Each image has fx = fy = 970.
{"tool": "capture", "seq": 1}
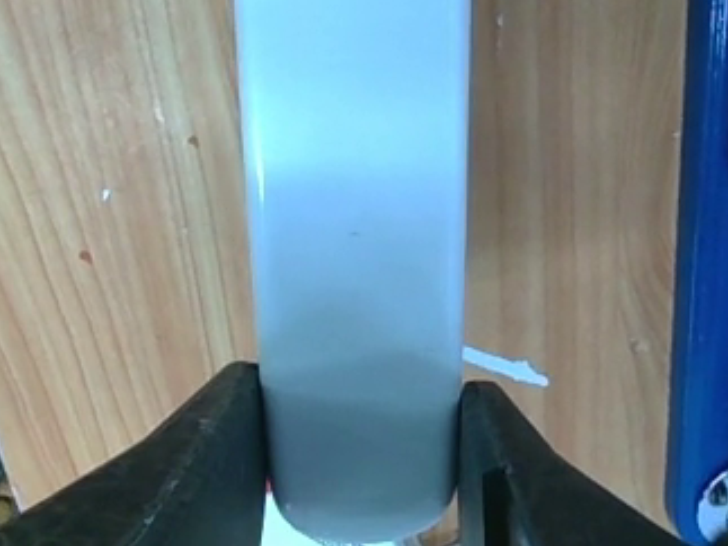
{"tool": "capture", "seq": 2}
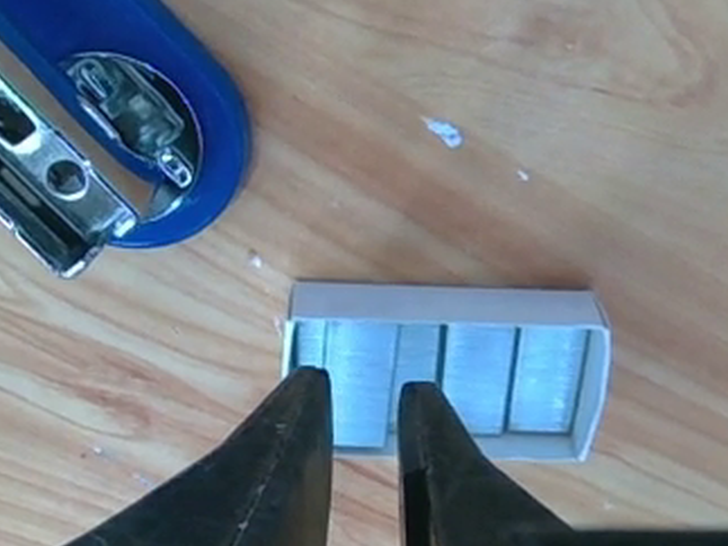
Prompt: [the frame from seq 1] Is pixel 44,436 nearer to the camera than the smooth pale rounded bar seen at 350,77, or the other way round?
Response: Looks like the smooth pale rounded bar seen at 350,77.

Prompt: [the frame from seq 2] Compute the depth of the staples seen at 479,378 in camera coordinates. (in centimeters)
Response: That's 17.2 centimeters.

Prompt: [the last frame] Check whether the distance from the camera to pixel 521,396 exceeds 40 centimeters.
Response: No

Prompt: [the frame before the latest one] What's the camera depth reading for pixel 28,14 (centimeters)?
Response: Estimated at 17.6 centimeters.

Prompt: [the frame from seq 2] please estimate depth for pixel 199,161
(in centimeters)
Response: Estimated at 15.2 centimeters.

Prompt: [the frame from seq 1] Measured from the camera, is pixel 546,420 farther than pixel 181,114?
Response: Yes

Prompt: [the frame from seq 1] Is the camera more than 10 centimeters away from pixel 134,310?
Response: Yes

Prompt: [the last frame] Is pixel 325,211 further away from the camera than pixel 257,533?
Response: Yes

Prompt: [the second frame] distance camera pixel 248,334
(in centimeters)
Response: I'd estimate 17.9 centimeters.

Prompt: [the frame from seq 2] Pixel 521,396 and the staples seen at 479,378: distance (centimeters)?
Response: Somewhere around 0.9 centimeters.

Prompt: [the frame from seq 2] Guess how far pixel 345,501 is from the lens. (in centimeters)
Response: The depth is 19.9 centimeters.

